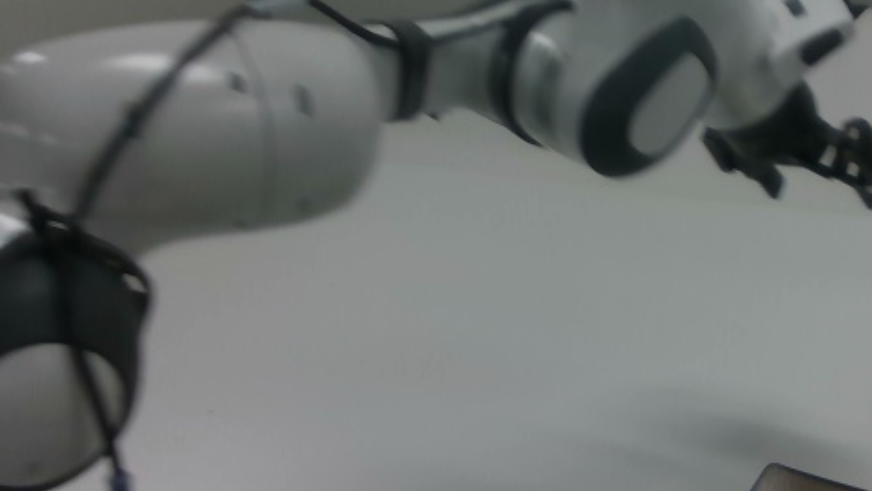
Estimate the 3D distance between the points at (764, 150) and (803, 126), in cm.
3.4
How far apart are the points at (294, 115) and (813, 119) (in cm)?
42.9
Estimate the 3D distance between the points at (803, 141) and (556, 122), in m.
0.231
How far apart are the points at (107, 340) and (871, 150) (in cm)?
56.9
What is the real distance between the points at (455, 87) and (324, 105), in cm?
20.6
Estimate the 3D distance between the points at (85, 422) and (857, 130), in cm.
57.3
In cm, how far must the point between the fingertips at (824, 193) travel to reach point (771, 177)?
4.7
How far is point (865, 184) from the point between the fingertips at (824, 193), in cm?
7.2
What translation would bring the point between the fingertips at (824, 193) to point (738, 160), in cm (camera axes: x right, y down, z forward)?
-7.3, -2.8, -0.3
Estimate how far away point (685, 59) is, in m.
0.712
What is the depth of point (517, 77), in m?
0.747
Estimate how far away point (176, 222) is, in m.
0.546
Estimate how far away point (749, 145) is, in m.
0.849
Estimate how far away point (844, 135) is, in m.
0.852
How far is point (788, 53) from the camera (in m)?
0.784
